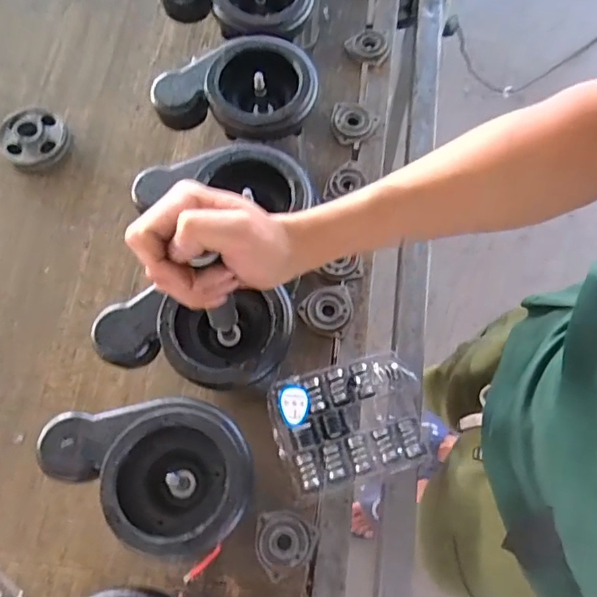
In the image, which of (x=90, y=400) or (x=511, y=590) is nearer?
(x=511, y=590)

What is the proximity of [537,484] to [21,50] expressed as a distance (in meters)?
0.913

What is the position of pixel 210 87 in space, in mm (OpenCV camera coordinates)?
(-91, -220, 568)

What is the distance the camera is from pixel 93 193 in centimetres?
75.4

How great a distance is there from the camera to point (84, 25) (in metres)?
0.878

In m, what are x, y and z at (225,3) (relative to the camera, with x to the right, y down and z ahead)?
(-0.080, -0.329, 0.608)

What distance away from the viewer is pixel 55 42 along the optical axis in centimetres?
86.2

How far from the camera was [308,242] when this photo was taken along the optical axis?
0.379 metres

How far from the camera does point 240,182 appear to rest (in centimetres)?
57.7

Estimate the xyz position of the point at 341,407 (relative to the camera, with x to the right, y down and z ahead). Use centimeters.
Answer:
(5.0, 12.7, 61.1)

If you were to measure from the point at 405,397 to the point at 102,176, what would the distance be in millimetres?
513

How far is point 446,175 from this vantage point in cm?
37.1

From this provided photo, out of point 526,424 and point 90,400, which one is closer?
point 526,424

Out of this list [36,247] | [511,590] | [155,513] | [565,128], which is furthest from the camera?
[36,247]

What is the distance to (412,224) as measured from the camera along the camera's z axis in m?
0.396

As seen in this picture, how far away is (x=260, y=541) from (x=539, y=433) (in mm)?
314

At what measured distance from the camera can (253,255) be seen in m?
0.343

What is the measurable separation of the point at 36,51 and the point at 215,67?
43.7 centimetres

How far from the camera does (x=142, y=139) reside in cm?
78.8

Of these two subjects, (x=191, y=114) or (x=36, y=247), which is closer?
(x=191, y=114)

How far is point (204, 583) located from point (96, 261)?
0.408 m

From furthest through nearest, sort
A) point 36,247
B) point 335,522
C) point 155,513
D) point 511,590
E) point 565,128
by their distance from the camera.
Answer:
point 36,247
point 335,522
point 511,590
point 155,513
point 565,128

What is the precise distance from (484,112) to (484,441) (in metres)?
2.198
